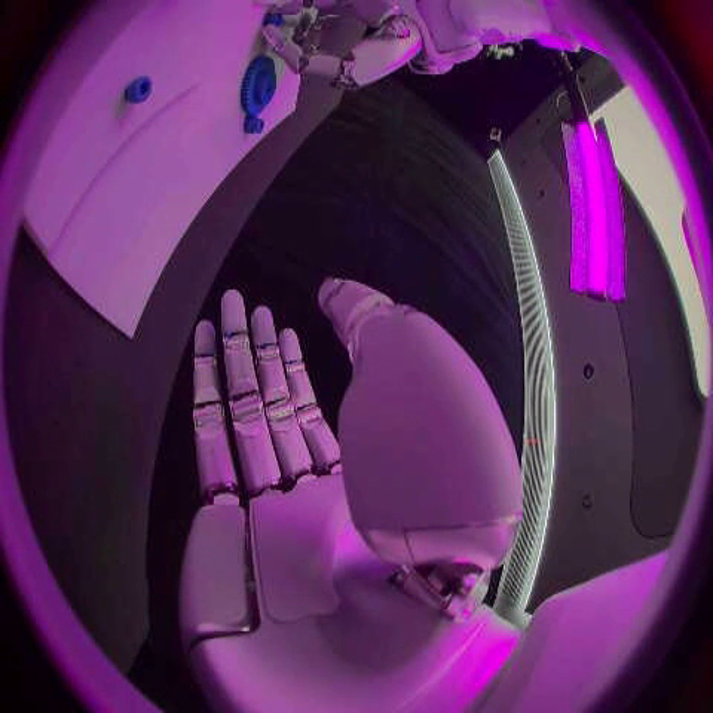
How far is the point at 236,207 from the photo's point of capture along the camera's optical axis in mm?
246

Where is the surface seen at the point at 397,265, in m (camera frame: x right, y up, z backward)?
(0.085, 0.135, -0.359)

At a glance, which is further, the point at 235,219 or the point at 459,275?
the point at 459,275

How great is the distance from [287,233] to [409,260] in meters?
0.23

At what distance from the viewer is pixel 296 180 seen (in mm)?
335

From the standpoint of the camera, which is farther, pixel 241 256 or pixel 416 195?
pixel 416 195

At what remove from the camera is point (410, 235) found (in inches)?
15.26

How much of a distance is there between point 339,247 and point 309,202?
3.89 inches

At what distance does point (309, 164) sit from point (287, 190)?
8.9cm

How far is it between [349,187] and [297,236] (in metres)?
0.16

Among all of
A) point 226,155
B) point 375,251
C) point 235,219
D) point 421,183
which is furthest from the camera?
point 421,183

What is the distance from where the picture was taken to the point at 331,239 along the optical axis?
1.079ft

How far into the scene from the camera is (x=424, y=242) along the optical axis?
0.40 meters

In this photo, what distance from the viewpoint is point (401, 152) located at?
0.46 meters

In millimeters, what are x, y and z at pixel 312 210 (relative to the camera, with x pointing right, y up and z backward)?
(-73, 215, -331)

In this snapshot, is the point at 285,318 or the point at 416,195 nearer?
the point at 285,318

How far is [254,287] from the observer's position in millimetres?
275

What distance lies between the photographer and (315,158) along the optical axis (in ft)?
1.19

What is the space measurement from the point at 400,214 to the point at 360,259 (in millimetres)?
155

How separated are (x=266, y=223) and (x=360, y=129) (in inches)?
15.48

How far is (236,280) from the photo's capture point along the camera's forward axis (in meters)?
0.27

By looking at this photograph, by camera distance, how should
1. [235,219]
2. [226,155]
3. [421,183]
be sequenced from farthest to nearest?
[421,183] > [235,219] > [226,155]

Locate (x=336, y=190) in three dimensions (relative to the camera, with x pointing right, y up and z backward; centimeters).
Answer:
(-3.2, 26.7, -35.6)
